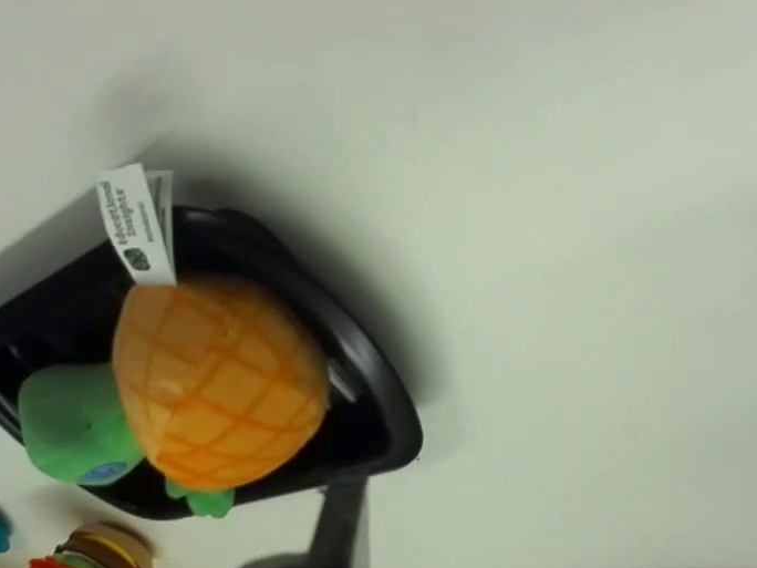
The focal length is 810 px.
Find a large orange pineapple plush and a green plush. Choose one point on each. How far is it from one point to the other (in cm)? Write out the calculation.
Large orange pineapple plush: pixel (217, 359), depth ~ 28.6 cm
Green plush: pixel (80, 442), depth ~ 38.0 cm
Gap in the image plane ~ 9.5 cm
Depth gap = 38.0 - 28.6 = 9.4 cm
Straight-line distance = sqrt(gap in the image plane**2 + depth gap**2) = sqrt(9.5**2 + 9.4**2) = 13.4 cm
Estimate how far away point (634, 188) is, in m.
0.267
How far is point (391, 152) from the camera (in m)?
0.282
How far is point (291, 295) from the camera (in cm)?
30.9
